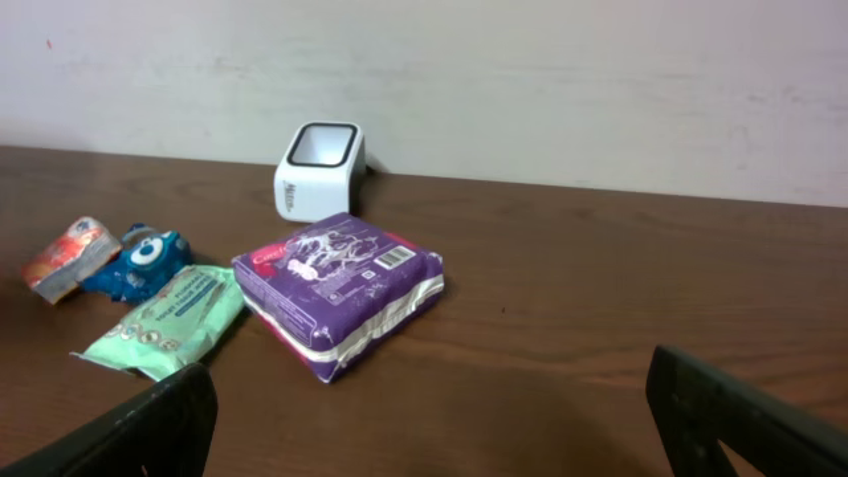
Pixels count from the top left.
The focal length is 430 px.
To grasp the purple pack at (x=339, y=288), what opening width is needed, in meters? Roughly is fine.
0.12 m
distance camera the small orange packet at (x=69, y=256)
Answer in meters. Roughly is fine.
0.37 m
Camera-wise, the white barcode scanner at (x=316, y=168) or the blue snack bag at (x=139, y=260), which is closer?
the blue snack bag
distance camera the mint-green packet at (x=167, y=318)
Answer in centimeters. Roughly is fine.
32 cm
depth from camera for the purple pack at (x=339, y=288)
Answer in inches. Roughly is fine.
12 in
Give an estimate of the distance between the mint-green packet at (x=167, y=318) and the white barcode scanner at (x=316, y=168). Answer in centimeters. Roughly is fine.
22 cm
